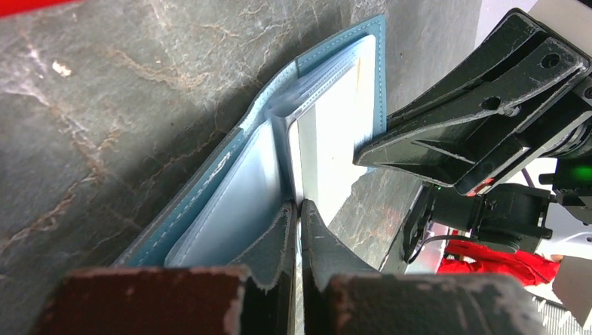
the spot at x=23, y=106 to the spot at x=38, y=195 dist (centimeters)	2.0
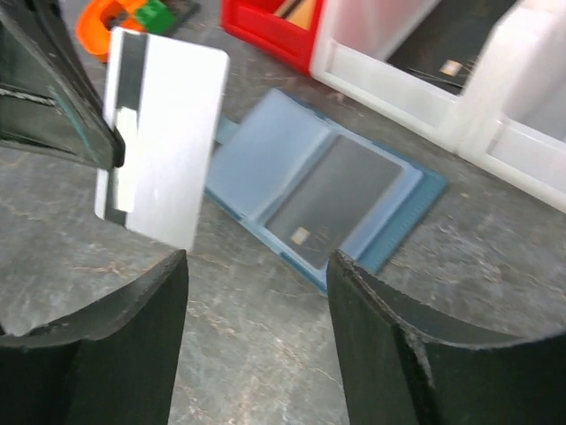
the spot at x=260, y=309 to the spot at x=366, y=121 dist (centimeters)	15.5
